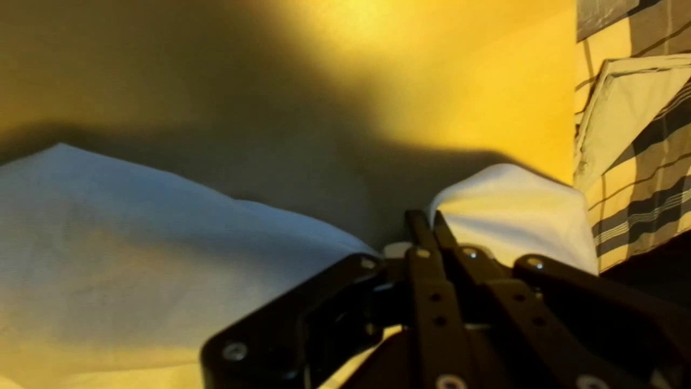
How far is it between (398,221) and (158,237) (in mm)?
110

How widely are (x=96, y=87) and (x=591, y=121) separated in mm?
828

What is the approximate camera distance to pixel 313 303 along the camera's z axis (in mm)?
101

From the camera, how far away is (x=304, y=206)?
0.603 ft

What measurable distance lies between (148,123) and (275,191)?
57 mm

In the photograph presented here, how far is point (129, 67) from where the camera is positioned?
0.137 meters

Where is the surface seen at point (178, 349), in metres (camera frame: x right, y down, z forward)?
(-0.067, 0.061, 0.156)

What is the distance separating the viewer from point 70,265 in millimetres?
146

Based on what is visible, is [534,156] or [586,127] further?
[586,127]

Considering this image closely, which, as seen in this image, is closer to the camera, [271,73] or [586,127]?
[271,73]

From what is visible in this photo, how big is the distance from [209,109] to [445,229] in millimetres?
100

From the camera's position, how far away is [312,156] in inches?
6.80

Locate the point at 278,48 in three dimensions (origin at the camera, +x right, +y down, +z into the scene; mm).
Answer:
(-26, -54, 146)

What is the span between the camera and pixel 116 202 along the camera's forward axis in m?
0.145

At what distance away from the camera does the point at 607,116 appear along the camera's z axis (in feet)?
2.471

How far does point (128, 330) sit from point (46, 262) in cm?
3.8

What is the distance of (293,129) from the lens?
16.5 centimetres

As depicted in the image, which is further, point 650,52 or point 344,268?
point 650,52

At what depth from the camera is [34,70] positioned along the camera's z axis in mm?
130

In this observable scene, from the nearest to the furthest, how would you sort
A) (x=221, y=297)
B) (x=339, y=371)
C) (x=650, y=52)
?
(x=339, y=371) < (x=221, y=297) < (x=650, y=52)

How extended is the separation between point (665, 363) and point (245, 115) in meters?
0.148

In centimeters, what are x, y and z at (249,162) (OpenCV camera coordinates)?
(-4.2, -1.4, 16.7)

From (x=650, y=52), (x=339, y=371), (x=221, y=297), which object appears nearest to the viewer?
(x=339, y=371)
